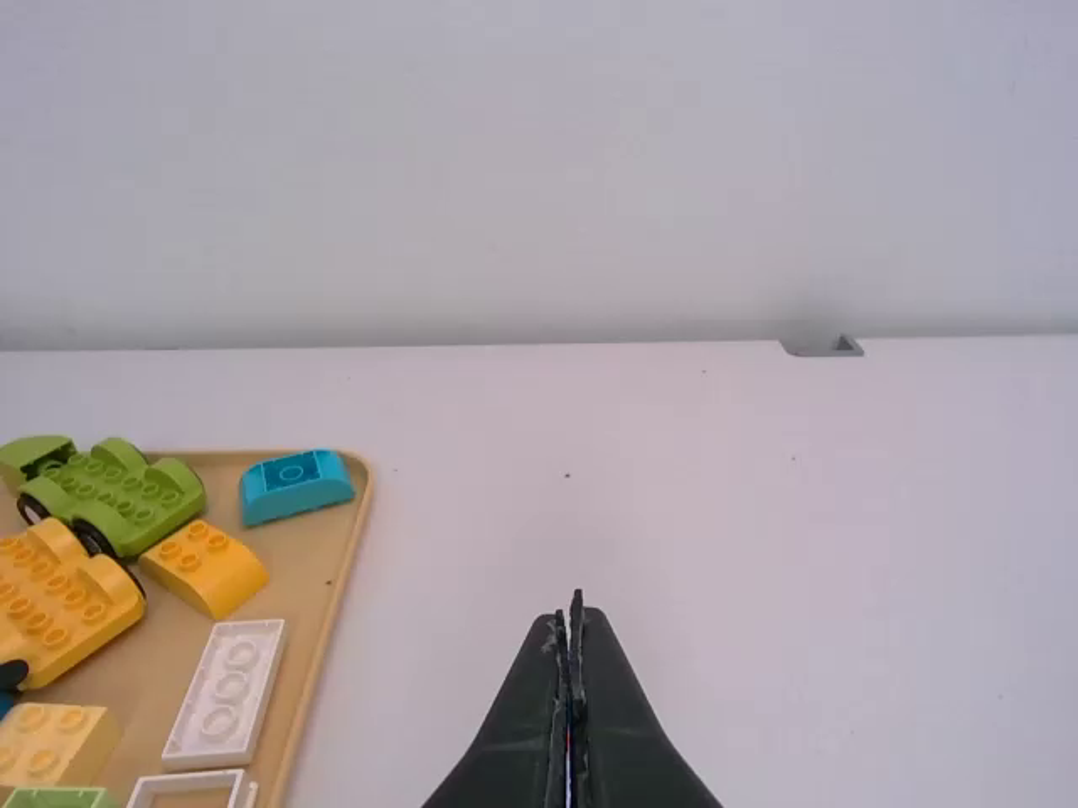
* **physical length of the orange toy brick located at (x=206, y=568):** 5.3 cm
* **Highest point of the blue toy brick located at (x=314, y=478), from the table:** 2.3 cm
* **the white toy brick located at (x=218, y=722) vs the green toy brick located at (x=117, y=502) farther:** The green toy brick
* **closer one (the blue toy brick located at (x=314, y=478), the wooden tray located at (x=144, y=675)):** The wooden tray
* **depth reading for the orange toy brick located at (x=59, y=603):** 30.2 cm
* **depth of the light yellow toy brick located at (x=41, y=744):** 25.0 cm
